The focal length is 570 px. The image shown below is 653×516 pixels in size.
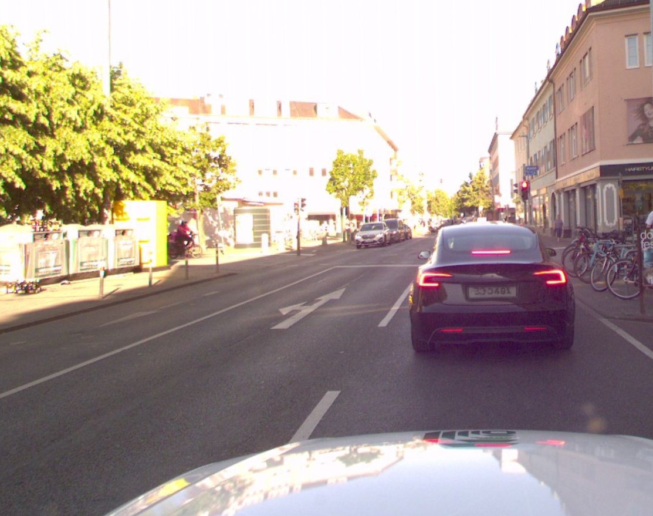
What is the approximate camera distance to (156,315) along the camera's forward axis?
11.6 m

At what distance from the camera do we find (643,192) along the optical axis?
78.3 feet

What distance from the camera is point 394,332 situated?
7739mm

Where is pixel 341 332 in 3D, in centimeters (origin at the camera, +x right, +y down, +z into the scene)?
(29, 98, 797)

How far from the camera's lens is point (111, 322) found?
11.1m

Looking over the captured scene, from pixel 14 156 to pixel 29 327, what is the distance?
23.2 ft

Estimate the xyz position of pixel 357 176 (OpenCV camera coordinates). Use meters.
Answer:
(2.77, -6.30, 45.02)

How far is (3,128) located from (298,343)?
1298 cm

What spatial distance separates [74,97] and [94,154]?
2140mm

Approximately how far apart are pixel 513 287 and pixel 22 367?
576cm

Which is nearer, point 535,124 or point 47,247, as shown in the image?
point 47,247

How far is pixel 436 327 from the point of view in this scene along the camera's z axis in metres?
5.82

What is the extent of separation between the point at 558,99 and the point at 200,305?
31367 millimetres

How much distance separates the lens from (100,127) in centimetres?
2023

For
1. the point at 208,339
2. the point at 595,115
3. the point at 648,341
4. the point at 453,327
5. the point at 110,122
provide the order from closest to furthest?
the point at 453,327 < the point at 648,341 < the point at 208,339 < the point at 110,122 < the point at 595,115

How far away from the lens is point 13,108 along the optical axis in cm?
1660

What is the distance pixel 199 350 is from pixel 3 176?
12.0m

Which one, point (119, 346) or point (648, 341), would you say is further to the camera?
point (119, 346)

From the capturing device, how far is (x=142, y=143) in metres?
22.3

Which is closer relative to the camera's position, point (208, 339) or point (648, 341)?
point (648, 341)

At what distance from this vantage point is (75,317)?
41.0 feet

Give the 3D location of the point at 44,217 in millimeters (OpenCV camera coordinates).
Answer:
(-8443, -1363, 20513)

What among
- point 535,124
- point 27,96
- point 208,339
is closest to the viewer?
point 208,339
